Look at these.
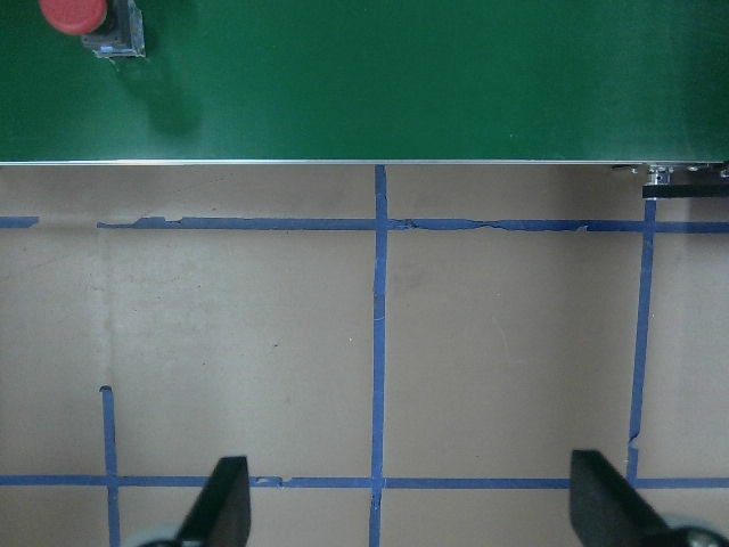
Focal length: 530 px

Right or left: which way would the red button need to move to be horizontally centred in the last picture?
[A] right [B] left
A
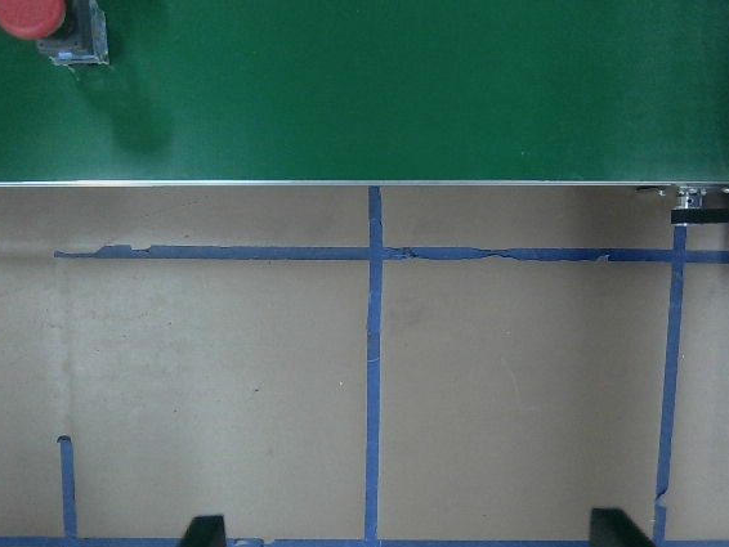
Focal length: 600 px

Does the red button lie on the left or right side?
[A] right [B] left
B
